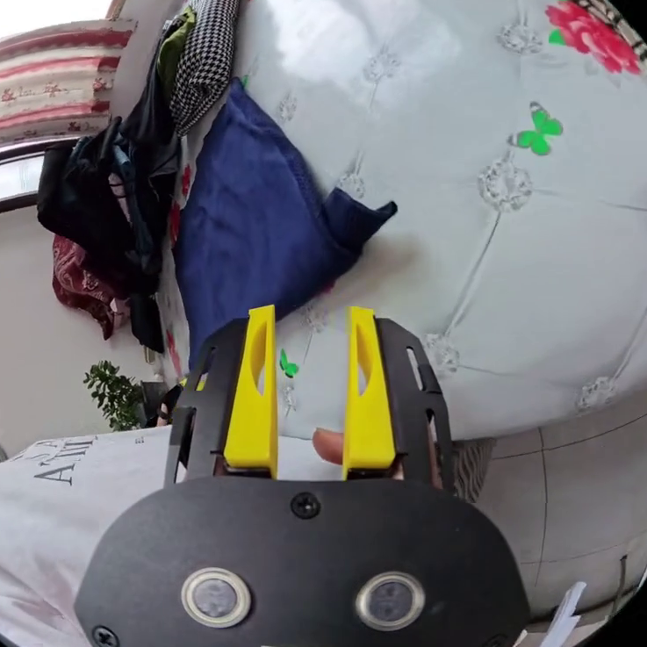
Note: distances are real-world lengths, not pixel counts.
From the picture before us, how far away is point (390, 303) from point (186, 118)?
73.2 centimetres

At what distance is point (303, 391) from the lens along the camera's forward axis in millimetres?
379

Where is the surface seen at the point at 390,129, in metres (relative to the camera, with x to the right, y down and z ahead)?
(0.073, -0.194, 0.200)

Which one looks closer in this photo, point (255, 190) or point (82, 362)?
point (255, 190)

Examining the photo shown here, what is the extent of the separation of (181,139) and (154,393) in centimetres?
151.7

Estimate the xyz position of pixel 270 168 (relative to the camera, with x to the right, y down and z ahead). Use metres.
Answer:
(-0.072, -0.224, 0.310)

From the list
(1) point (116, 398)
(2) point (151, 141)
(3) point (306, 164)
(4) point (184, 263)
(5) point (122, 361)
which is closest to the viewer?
(3) point (306, 164)

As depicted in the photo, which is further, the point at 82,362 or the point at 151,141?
the point at 82,362

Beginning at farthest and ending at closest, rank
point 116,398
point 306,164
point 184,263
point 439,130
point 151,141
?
point 116,398, point 184,263, point 151,141, point 306,164, point 439,130

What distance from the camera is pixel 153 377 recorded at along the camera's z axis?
184.4 cm

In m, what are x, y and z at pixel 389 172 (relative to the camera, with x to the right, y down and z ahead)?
(0.069, -0.149, 0.216)

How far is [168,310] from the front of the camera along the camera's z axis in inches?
42.66

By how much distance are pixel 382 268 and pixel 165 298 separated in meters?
1.218

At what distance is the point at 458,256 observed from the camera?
0.193 meters

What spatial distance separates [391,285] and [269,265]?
7.28 inches

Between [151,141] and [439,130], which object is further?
[151,141]

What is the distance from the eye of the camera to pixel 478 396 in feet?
0.658

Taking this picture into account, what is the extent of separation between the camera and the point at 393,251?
0.235 m

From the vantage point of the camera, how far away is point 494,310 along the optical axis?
0.590 ft

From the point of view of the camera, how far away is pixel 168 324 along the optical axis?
114.0cm

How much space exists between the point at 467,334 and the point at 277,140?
13.33 inches

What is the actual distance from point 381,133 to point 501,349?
0.235 metres

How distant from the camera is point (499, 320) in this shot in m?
0.178
